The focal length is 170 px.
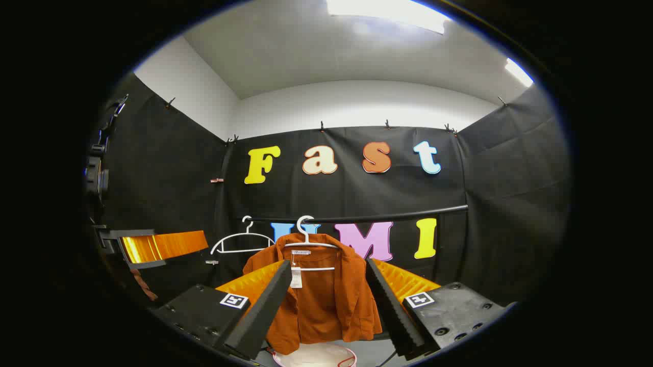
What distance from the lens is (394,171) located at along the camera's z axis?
100.3 cm

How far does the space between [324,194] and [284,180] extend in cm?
29.0

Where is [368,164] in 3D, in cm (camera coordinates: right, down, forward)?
(26.5, -17.0, 103.5)

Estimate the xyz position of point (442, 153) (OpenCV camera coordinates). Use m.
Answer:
(0.886, -0.300, 1.013)

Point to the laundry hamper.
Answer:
(316, 357)

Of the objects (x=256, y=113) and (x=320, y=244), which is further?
(x=256, y=113)

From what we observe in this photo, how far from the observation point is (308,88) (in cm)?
180.6

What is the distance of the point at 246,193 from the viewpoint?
3.410ft

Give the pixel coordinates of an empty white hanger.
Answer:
(244, 242)

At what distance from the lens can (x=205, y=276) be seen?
2.362ft

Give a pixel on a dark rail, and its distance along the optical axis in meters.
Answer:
(367, 218), 0.368 meters

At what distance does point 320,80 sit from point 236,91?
1.25 meters

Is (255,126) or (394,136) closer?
(394,136)

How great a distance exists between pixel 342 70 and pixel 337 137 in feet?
4.68

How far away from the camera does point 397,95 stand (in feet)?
5.37

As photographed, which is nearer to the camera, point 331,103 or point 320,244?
point 320,244

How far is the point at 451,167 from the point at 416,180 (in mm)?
360

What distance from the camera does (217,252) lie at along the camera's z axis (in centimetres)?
88.3

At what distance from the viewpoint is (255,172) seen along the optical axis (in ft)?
3.54

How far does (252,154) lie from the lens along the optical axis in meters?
1.13
